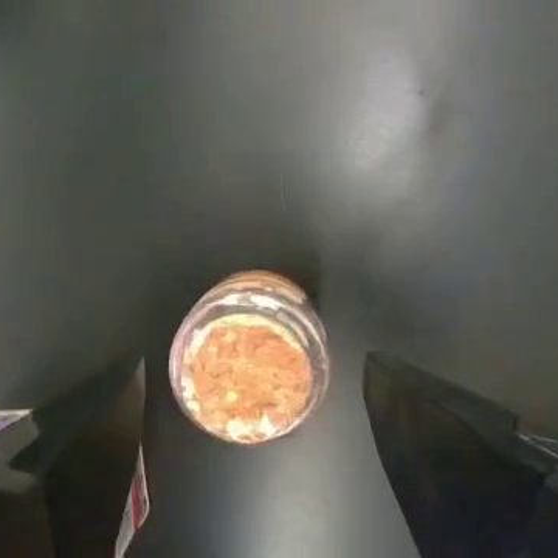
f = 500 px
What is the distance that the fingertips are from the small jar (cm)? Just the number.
0.5
